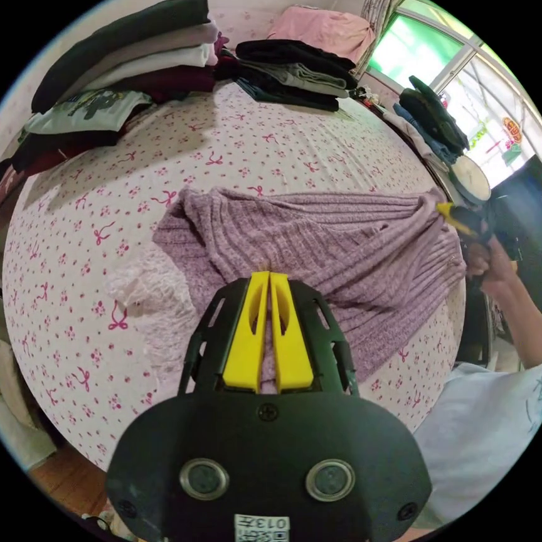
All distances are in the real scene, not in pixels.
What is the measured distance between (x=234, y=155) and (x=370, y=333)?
0.908ft

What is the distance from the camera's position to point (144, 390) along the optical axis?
110mm

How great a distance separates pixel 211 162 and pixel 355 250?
20.7 centimetres

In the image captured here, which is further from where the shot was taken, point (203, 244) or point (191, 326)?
point (203, 244)

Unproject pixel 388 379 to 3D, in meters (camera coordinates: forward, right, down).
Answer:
(0.169, 0.150, 0.136)

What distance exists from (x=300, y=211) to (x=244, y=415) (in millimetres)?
195

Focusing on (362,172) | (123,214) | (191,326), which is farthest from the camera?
(362,172)

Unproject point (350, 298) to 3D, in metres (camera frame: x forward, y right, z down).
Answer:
(0.167, 0.081, 0.028)

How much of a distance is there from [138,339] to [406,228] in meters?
0.344

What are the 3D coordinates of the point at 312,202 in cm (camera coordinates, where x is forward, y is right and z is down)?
(20.1, 4.9, -8.3)

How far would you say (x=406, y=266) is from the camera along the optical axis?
19.8 centimetres

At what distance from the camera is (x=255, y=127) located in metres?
0.242

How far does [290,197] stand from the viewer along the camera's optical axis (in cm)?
19.6

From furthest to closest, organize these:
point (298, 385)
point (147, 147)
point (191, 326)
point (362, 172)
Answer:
point (362, 172), point (147, 147), point (191, 326), point (298, 385)

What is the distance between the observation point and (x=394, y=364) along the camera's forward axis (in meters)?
0.177

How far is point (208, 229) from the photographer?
5.68 inches

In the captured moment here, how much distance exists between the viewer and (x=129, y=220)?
0.150 metres

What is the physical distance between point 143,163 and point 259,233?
0.632ft

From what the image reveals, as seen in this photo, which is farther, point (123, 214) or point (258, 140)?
point (258, 140)

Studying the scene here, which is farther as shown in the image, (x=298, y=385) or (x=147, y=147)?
(x=147, y=147)

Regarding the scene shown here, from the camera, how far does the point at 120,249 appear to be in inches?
5.52

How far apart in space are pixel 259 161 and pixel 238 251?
144 millimetres

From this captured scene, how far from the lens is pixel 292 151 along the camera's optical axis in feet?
0.786
